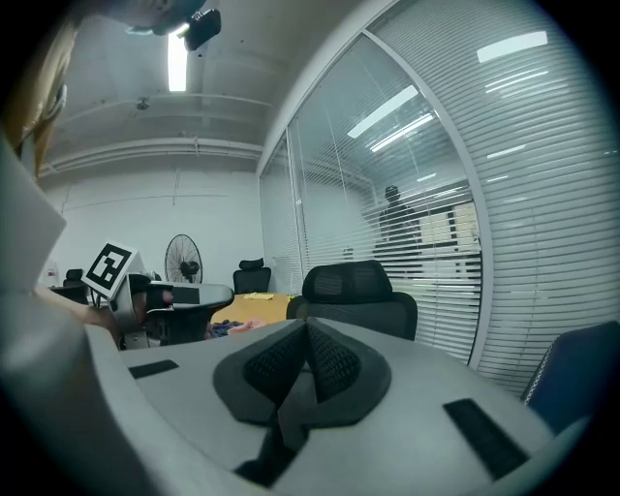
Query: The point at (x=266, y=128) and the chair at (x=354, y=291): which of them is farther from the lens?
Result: point at (x=266, y=128)
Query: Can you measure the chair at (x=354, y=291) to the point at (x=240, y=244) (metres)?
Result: 1.91
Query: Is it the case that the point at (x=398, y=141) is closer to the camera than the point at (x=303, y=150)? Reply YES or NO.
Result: YES
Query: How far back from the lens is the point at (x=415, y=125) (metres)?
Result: 0.39
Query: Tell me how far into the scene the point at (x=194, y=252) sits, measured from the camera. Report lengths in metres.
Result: 1.45
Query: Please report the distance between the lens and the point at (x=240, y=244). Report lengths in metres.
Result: 2.03
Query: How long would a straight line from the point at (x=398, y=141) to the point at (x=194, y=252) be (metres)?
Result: 2.03
